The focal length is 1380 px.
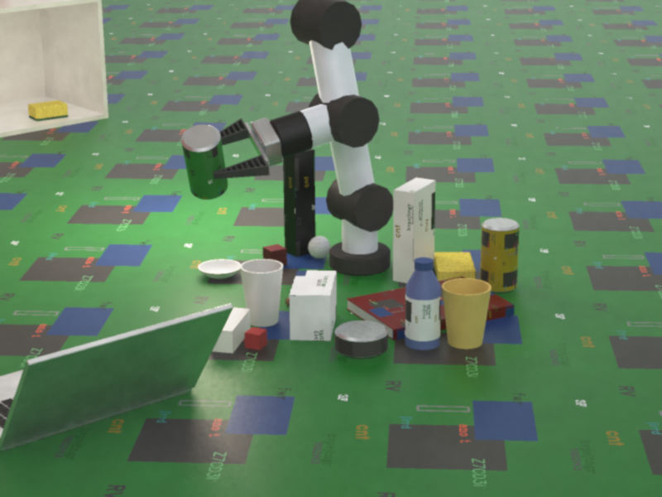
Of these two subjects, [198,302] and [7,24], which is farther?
[7,24]

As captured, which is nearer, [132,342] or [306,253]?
[132,342]

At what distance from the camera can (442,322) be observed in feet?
7.482

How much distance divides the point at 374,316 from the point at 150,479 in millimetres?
610

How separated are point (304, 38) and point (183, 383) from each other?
2.301 feet

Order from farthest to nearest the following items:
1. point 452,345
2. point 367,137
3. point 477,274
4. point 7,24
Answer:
point 7,24
point 477,274
point 367,137
point 452,345

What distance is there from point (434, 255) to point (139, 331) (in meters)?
0.857

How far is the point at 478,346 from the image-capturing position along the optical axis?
2217 millimetres

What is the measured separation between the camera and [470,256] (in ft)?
8.376

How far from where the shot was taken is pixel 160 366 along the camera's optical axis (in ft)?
6.378

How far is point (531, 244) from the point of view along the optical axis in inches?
106.52

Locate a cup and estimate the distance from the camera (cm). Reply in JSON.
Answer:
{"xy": [466, 311], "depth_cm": 217.9}

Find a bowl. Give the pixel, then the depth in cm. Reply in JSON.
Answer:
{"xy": [219, 268], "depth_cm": 257.1}

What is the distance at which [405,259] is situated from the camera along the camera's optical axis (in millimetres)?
2487

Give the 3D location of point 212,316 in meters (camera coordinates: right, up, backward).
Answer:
(-0.164, -0.093, -1.912)

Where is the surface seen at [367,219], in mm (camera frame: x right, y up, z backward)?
(67, 52, -2513)

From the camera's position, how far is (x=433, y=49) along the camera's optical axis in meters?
4.714

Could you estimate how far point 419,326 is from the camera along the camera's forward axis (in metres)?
2.194

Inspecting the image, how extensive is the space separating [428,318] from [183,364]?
1.398ft
